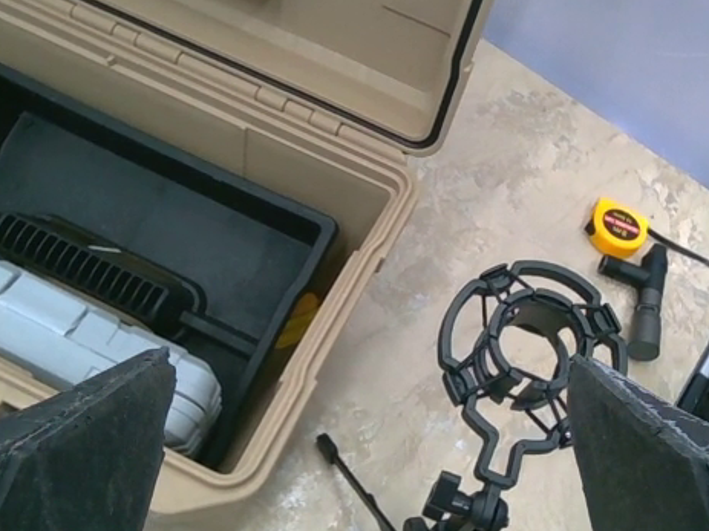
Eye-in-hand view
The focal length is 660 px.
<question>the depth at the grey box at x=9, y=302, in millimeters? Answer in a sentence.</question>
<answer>Measured from the camera, the grey box at x=9, y=302 is 353 millimeters away.</answer>
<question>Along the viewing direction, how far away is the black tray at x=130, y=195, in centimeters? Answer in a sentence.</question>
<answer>Measured from the camera, the black tray at x=130, y=195 is 50.1 centimeters away.</answer>
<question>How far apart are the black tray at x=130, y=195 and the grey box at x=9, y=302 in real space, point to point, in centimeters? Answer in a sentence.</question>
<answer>The estimated distance from the grey box at x=9, y=302 to the black tray at x=130, y=195 is 16.5 centimeters.</answer>
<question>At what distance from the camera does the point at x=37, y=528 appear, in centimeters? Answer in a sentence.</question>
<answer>In this image, the depth of the point at x=37, y=528 is roughly 9.5 centimeters.</answer>
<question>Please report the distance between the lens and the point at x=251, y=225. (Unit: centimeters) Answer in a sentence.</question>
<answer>From the lens, the point at x=251, y=225 is about 49.0 centimeters away.</answer>
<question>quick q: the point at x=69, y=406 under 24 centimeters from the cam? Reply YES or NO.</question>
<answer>YES.</answer>
